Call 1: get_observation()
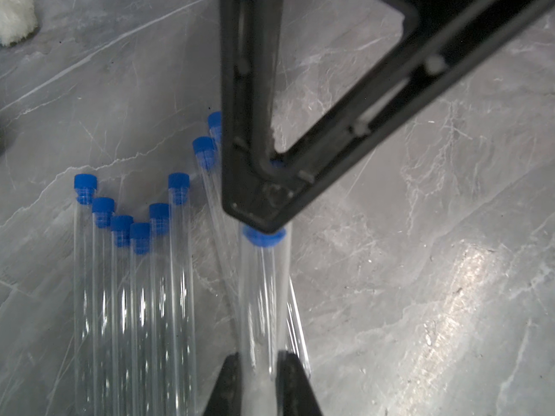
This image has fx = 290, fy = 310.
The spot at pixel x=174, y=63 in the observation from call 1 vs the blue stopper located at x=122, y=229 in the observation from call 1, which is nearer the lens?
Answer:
blue stopper located at x=122, y=229 in the observation from call 1
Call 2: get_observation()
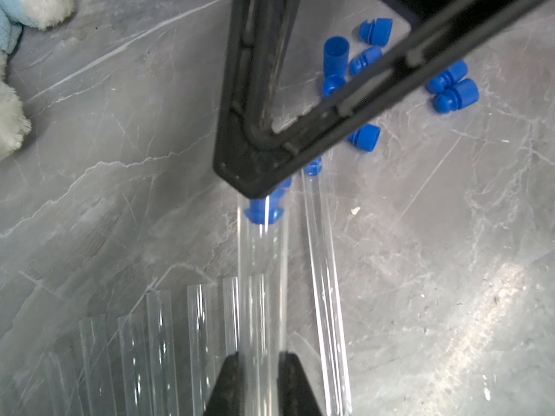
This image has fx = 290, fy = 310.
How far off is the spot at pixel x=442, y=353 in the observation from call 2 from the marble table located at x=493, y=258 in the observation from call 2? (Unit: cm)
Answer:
6.0
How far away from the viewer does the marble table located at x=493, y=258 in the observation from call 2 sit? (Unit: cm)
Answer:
17.1
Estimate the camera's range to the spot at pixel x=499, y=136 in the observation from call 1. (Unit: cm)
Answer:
20.0
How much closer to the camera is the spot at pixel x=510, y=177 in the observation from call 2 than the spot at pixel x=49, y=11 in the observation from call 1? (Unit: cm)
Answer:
9.8
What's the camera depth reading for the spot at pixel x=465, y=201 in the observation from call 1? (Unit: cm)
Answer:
19.4
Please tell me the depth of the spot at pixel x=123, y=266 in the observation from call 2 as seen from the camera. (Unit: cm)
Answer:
20.8
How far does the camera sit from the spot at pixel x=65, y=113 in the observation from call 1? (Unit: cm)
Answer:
24.8
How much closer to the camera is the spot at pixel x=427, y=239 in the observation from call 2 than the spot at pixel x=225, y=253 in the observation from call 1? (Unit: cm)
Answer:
2.7
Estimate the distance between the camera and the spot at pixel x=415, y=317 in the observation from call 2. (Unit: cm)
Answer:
17.2
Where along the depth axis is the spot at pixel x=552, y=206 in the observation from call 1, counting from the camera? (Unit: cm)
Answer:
18.7
